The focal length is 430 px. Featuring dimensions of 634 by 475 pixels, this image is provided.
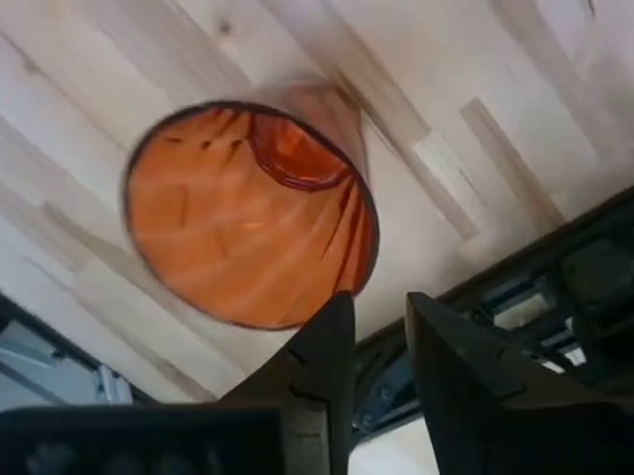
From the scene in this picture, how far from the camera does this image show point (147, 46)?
23.6 cm

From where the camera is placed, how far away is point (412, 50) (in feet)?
0.69

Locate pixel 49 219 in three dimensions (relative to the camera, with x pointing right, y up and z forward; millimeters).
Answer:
(-186, 12, 313)

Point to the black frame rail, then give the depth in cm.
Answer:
[523, 267], 23.7 cm

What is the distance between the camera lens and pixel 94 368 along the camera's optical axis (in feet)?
1.26

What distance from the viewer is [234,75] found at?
23.4 cm

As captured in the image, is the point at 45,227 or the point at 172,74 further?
the point at 45,227

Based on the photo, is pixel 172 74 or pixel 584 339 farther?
pixel 172 74

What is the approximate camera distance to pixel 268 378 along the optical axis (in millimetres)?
64

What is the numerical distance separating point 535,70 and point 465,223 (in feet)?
0.30

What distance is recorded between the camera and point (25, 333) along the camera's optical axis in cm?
38.2

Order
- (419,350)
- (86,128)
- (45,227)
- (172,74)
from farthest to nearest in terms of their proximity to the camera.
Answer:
(45,227), (86,128), (172,74), (419,350)

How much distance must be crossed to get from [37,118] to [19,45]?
0.135ft

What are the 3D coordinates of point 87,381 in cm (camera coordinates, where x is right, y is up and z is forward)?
(-20.2, -12.8, 39.4)

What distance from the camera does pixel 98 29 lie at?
0.775ft

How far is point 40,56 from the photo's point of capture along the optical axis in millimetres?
250

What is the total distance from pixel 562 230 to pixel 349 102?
0.462 ft

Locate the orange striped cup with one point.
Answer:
[254, 218]

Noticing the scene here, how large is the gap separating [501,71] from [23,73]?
0.872ft
